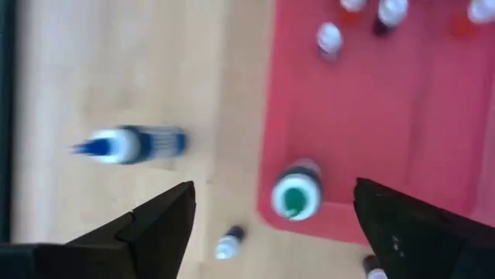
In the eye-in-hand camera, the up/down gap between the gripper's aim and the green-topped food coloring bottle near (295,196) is 0.029 m down.
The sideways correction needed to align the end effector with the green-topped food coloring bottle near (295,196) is 0.018 m right.
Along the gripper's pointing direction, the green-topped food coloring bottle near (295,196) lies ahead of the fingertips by 0.037 m.
